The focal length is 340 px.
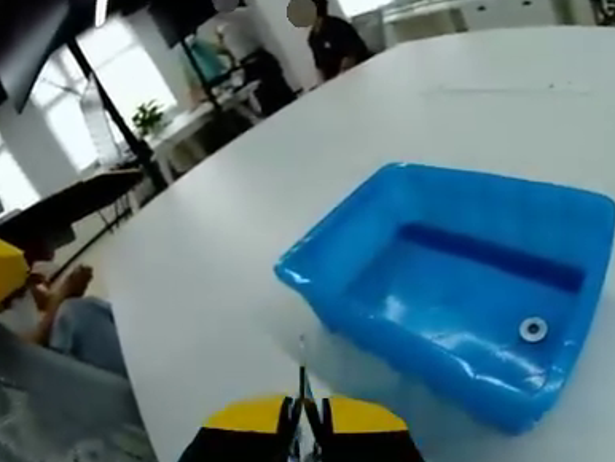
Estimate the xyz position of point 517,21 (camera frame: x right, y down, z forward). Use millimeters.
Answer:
(1504, -1499, 1714)

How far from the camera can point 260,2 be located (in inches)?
135.65

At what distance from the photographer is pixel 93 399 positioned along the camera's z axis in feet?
0.689

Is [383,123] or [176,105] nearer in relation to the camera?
[383,123]

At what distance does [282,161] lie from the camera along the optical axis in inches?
20.35

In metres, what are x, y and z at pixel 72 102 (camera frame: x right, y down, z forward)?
(-2.765, -1.524, 3.056)

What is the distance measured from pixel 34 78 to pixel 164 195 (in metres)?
0.565

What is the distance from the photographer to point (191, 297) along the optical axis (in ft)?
1.044

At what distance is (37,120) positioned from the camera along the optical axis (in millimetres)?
2868

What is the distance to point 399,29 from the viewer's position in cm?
280.2

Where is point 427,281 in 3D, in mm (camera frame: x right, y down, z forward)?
(78, 32, 207)

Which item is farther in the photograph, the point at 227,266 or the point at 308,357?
the point at 227,266

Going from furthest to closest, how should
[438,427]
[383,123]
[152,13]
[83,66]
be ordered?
[152,13]
[83,66]
[383,123]
[438,427]

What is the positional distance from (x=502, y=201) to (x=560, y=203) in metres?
0.038

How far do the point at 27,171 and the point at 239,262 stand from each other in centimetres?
422.8

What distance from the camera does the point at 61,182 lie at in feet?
10.514

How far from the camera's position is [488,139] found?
31.4 cm

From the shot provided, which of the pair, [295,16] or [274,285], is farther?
[295,16]

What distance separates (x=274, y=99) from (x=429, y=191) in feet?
7.329

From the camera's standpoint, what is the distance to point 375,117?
505mm

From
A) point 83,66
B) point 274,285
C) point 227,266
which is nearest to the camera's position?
point 274,285

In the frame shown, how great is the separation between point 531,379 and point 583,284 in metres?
0.065

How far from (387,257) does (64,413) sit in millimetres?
279
